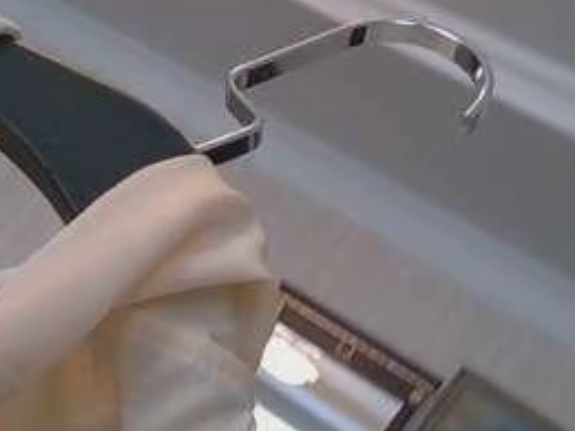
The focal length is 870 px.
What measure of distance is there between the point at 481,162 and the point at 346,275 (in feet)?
2.427

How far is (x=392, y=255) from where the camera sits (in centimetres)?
363.9

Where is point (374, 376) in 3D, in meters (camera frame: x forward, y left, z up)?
(3.395, -0.334, -0.625)

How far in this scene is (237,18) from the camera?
3.321 metres

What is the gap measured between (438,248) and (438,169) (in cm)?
40.0

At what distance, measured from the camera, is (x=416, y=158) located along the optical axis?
11.201 ft

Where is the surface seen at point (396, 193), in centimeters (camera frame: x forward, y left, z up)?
(366.9, -43.0, 8.0)

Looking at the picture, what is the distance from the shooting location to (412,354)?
3465mm

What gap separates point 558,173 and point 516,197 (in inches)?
10.92

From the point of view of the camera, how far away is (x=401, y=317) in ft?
11.579

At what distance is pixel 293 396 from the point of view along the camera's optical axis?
133.72 inches

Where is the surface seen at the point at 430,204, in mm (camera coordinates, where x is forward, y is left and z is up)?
(3639, -556, 34)

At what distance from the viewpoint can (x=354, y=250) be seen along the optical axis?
12.010ft

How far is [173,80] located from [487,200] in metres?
1.502

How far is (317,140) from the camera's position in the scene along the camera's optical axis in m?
3.765

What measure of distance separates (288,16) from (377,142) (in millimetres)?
652

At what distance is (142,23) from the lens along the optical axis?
3.837 m
